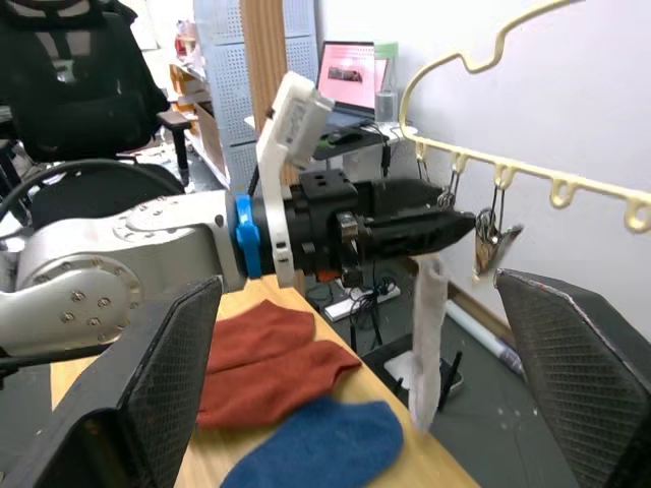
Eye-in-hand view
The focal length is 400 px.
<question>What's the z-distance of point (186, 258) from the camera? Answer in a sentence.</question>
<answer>It's 20.0 cm away.</answer>
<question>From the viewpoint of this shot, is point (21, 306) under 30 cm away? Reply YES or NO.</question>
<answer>YES.</answer>
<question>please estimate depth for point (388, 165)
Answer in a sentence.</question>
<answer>The camera is 113.6 cm from point (388, 165).</answer>
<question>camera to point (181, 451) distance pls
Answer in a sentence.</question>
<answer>I'd say 7.6 cm.</answer>
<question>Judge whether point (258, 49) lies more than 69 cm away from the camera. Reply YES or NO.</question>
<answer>NO.</answer>
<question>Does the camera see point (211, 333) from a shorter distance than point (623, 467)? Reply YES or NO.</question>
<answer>NO.</answer>
